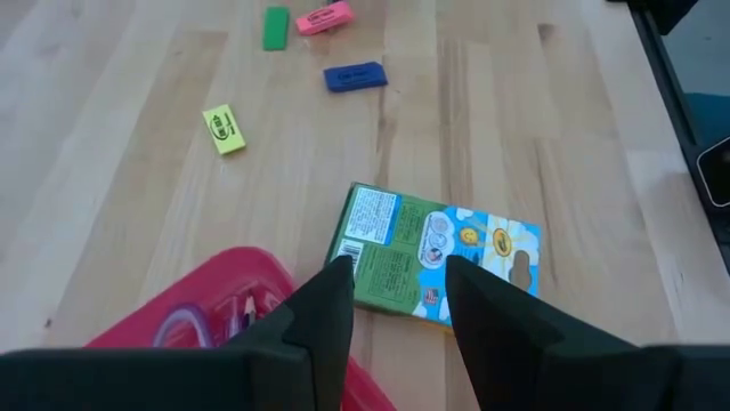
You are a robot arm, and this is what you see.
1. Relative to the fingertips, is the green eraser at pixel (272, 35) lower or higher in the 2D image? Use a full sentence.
In the 2D image, the green eraser at pixel (272, 35) appears higher than the fingertips.
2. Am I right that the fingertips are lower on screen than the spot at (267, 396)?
No.
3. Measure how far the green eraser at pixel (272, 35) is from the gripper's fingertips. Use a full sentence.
The straight-line distance between the gripper tips and the green eraser at pixel (272, 35) is 11.4 in.
